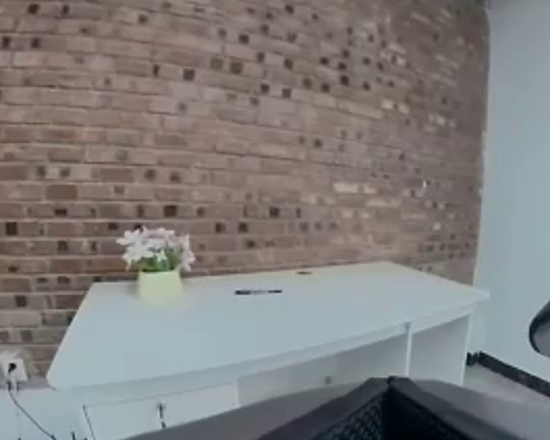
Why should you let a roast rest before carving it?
Resting helps the meat hold on to its juices when it is cut.

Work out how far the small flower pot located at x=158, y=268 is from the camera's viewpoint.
94.5 cm.

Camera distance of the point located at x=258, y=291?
104.4 cm.

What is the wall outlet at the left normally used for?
Supplying electricity to plugged-in devices

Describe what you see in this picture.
A white desk stands against a brick wall, with a light yellow pot of pale flowers on top and a plain pale wall to the right.

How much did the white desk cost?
I can't tell the desk's price from a photo.

